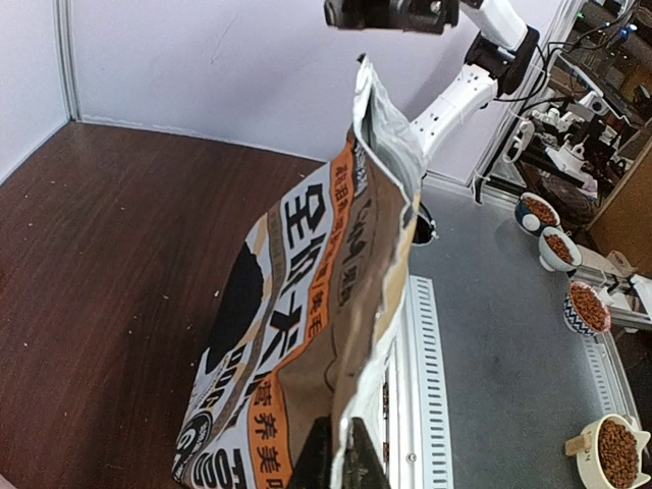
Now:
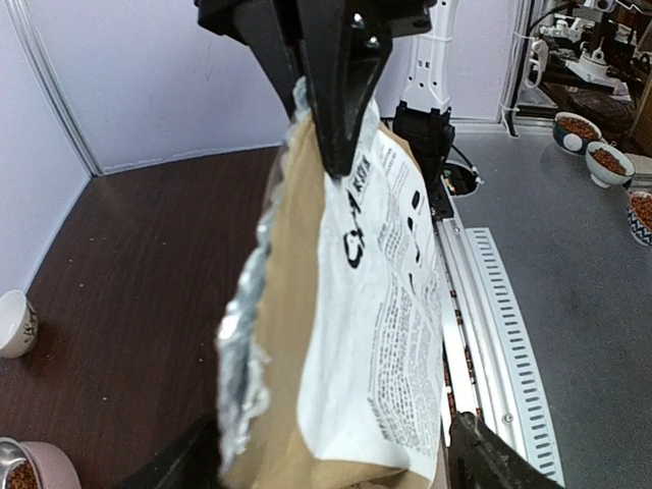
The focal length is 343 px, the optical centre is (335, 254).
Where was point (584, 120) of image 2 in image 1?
[547, 205]
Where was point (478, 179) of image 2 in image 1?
[433, 233]
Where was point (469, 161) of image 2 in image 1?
[429, 214]
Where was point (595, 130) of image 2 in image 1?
[555, 217]
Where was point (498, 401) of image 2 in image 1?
[405, 440]
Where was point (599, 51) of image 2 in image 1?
[580, 146]
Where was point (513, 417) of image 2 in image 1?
[417, 457]
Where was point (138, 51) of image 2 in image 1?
[157, 13]
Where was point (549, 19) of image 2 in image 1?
[544, 106]
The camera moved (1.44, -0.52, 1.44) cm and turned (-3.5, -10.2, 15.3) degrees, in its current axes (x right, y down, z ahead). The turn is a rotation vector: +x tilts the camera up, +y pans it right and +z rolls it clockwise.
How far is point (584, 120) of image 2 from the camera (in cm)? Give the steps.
Match in image 1: (547, 205)
Lens distortion: too large to triangulate
Depth ≈ 58.5 cm
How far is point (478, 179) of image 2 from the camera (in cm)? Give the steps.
Match in image 1: (433, 233)
Lens distortion: too large to triangulate
Depth ≈ 55.4 cm
